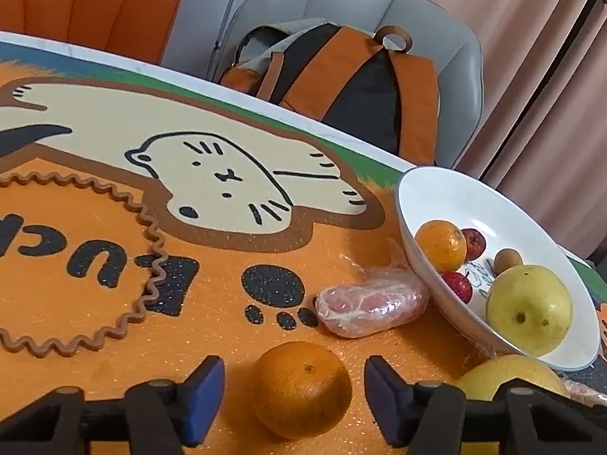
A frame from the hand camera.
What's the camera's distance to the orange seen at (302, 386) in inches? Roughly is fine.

Approx. 6 inches

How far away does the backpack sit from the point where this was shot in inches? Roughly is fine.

Approx. 24 inches

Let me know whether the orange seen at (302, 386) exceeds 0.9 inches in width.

Yes

